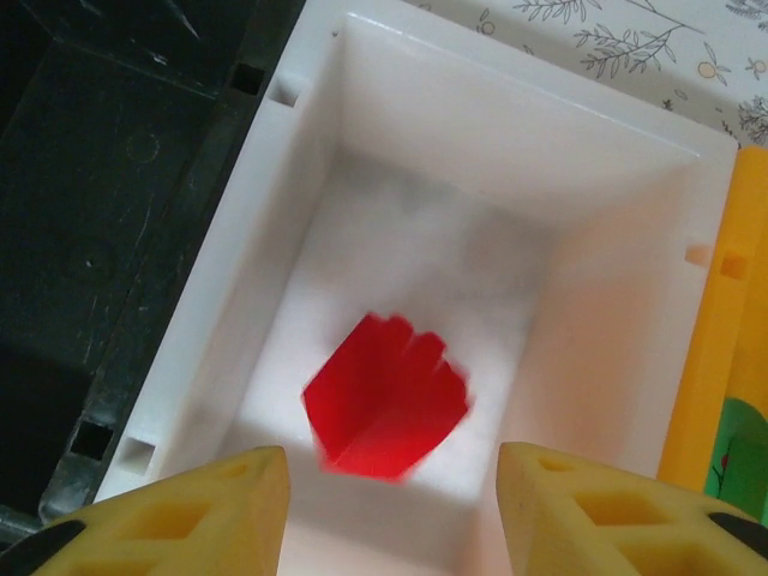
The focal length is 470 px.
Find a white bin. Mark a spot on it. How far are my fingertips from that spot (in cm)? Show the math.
Where the fingertips would meet: at (393, 466), depth ≈ 9.3 cm
White bin: at (427, 174), depth ≈ 18.8 cm
Forward = object depth - fingertip depth = 18.8 - 9.3 = 9.5 cm
Right of the fingertips ≈ 1.5 cm
Down from the fingertips ≈ -8.1 cm
Distance = √(forward² + right² + down²) = √(9.5² + 1.5² + (-8.1)²) = 12.6 cm
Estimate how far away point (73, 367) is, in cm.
16.9
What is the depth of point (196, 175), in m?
0.11
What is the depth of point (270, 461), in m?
0.08
